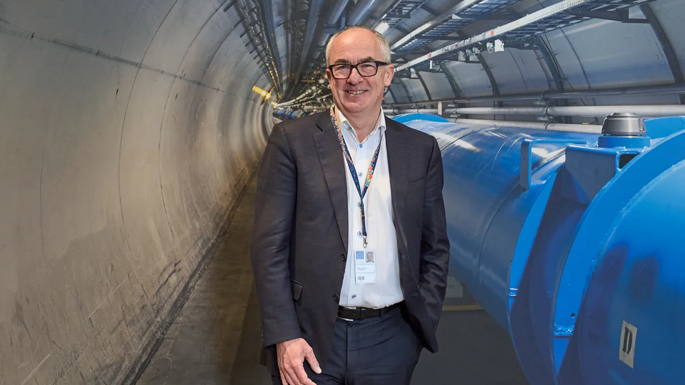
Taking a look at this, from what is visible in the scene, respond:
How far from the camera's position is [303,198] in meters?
1.86

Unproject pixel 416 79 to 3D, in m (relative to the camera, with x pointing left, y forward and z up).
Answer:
(-2.22, 18.08, 3.37)

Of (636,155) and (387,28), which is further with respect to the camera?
(387,28)

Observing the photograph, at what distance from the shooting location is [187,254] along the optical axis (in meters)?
5.89

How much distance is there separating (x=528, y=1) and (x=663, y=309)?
802 centimetres

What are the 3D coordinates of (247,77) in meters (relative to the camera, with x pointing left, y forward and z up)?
(1.76, 11.31, 2.14)

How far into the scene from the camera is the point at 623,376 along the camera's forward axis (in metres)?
1.76

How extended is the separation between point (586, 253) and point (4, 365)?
230 cm

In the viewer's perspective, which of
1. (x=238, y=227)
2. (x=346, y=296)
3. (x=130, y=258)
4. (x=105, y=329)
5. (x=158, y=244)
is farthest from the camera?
(x=238, y=227)

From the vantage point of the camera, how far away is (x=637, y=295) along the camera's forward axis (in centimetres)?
173

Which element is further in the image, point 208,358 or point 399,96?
point 399,96

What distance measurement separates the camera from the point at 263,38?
9.45 m

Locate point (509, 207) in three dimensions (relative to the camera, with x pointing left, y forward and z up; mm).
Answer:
(-779, 2824, -71)

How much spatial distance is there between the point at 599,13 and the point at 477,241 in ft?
15.2

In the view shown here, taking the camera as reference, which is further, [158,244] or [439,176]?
[158,244]

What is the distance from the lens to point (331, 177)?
186 centimetres

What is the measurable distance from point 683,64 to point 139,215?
19.7 ft

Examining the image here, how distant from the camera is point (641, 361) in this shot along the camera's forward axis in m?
1.68

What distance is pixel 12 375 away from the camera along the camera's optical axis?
8.29ft

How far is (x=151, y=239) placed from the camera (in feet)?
15.9

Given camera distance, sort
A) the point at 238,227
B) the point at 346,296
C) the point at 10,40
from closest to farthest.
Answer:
the point at 346,296
the point at 10,40
the point at 238,227

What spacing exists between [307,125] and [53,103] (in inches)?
66.5

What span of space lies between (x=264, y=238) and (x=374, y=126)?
512mm
